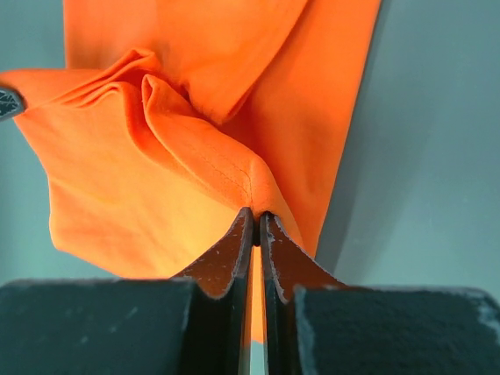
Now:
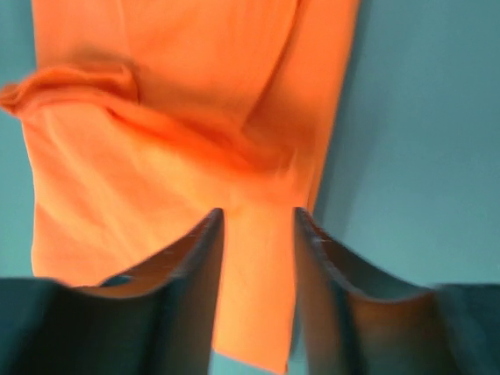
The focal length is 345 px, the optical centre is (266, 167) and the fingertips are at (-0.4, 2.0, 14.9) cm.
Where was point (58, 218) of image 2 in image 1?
[75, 194]
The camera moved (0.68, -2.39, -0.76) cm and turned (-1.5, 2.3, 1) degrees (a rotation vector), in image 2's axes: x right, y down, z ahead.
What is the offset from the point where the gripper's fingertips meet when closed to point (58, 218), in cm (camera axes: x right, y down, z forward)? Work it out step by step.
Same point in image 1: (75, 194)
Lens distortion: small
Without the rotation = (75, 194) rotated by (1.5, -2.3, -1) degrees = (57, 189)
Shift in y = 189 - 218 = -29 px
Pixels from centre = 189 - 167 = 22 px
Depth = (focal length · move down - pixels from centre · move ahead) / shift = (345 · (-2.39) - 22 · (-0.76)) / (-29) = (-824.55 - (-16.72)) / (-29) = -807.83 / (-29) = 27.9 cm
Right of the camera ≈ -17.1 cm
Down from the camera ≈ 4.2 cm
Offset = (right, down, depth) - fingertips = (-17.1, 4.2, 27.9) - (-0.4, 2.0, 14.9) = (-16.7, 2.2, 13.0) cm
Between the fingers? no
